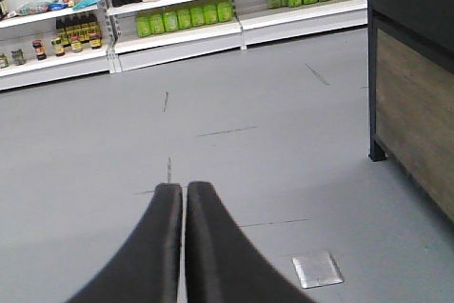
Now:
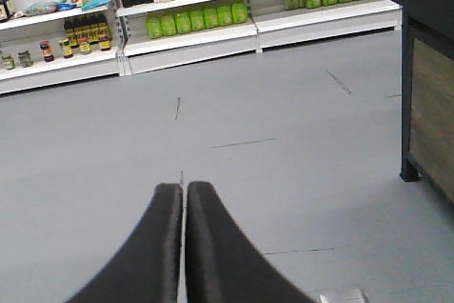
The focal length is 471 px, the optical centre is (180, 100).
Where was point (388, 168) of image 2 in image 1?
[359, 149]
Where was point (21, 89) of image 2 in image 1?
[14, 86]
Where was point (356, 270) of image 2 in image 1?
[326, 237]
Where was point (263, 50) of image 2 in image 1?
[247, 46]
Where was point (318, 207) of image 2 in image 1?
[294, 185]
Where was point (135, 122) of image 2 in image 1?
[125, 114]
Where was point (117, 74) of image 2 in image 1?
[108, 71]
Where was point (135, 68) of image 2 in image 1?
[125, 65]
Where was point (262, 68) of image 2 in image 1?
[246, 63]
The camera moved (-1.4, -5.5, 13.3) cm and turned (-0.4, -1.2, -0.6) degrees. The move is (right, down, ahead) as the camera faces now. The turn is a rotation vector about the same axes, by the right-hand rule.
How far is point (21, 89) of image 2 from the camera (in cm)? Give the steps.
Match in image 1: (14, 86)
Lens distortion: small
Without the rotation = (14, 86) rotated by (0.4, 1.2, 0.6) degrees = (25, 81)
Shift in y = 81 - 89 = -8 px, too small to triangulate
Depth: about 319.9 cm
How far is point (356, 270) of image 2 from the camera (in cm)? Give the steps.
Match in image 1: (326, 237)
Lens distortion: small
Without the rotation = (326, 237) rotated by (0.4, 1.2, 0.6) degrees = (335, 236)
Shift in y = 236 - 270 = -34 px
Pixels from centre = 236 - 100 = 136 px
Depth = (focal length * move down - pixels from centre * move ahead) / shift = (471 * (-5.5) - 136 * 13.3) / (-34) = (-2590.5 - 1808.8) / (-34) = -4399.3 / (-34) = 129.4 cm
